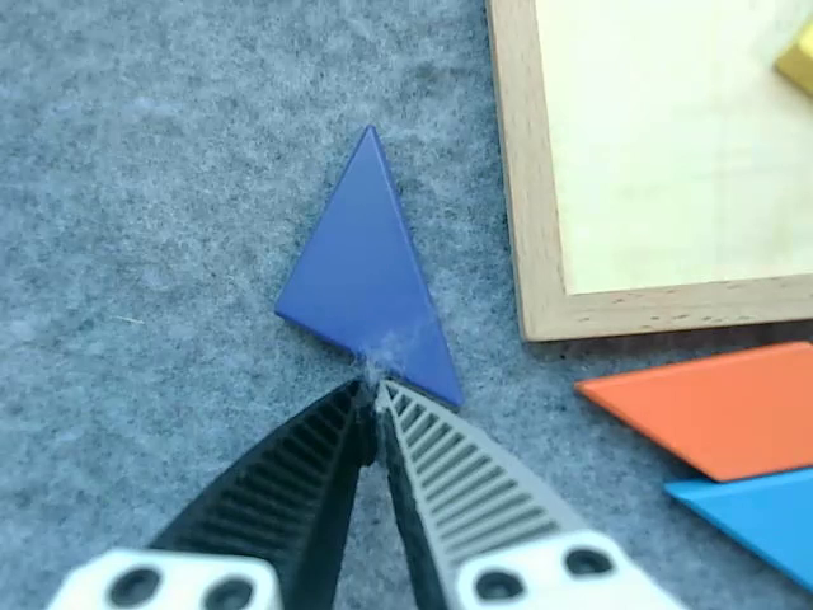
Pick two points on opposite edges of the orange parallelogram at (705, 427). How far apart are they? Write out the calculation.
True size ≈ 2.3 cm
Opposite edges: (693, 361), (716, 479)
Apparent size = sqrt((716 - 693)^2 + (479 - 361)^2) = 120 px
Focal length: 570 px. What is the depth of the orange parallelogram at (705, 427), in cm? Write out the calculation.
Depth = focal length * true size / apparent size = 570 * 2.3 / 120 = 10.9 cm
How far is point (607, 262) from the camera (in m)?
0.124
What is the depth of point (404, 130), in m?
0.132
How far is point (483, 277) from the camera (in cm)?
12.9
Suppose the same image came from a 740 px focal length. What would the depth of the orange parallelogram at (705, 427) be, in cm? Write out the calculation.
Depth = focal length * true size / apparent size = 740 * 2.3 / 120 = 14.2 cm
